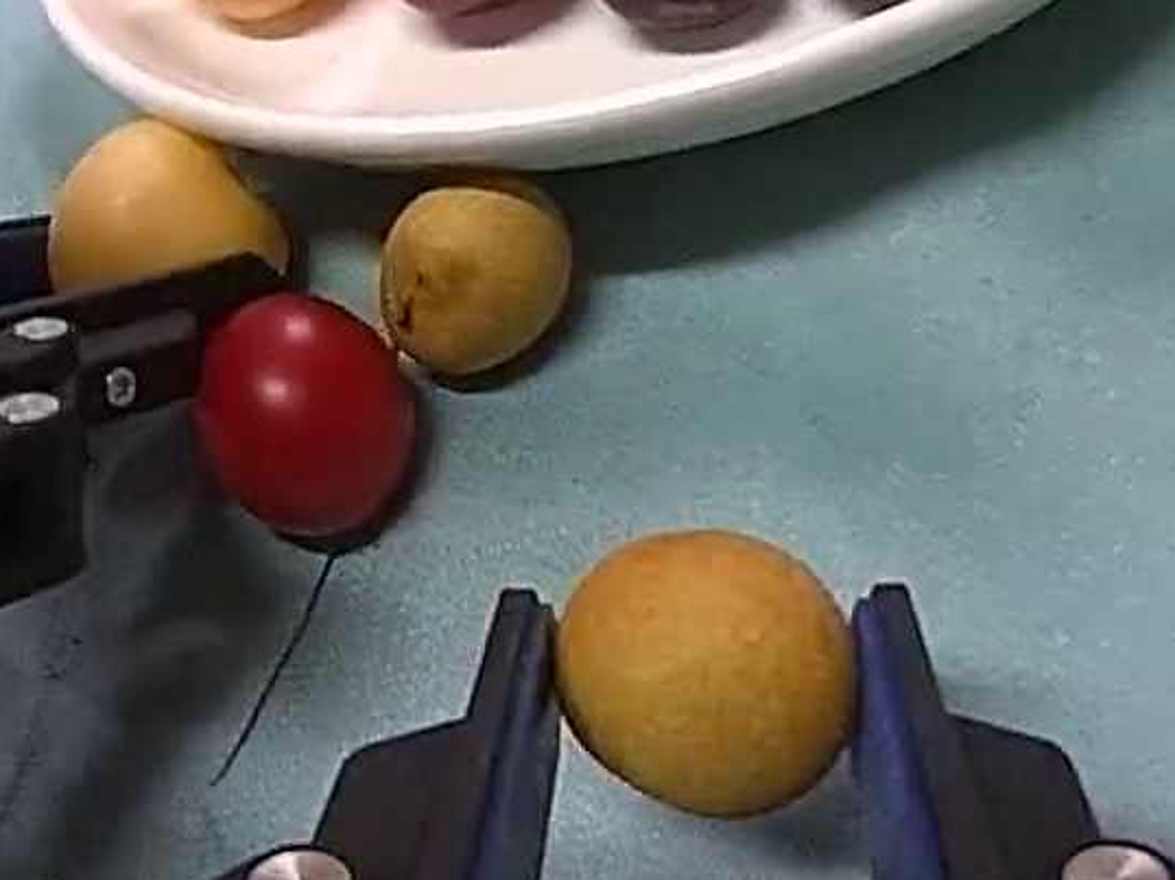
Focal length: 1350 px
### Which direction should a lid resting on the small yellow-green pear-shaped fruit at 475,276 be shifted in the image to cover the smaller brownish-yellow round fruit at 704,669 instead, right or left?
Right

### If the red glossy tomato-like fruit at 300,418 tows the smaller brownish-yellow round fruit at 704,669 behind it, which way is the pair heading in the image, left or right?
Left

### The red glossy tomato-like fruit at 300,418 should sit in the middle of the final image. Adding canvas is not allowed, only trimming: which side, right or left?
Right

